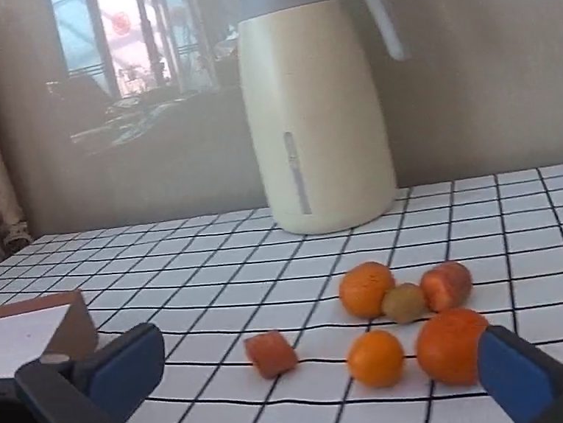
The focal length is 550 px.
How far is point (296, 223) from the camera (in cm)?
52.8
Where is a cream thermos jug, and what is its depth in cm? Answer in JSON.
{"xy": [313, 107], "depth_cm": 48.8}
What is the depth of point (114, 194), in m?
0.74
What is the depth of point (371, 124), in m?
0.51
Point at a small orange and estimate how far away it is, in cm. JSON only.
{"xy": [374, 357], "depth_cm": 27.7}
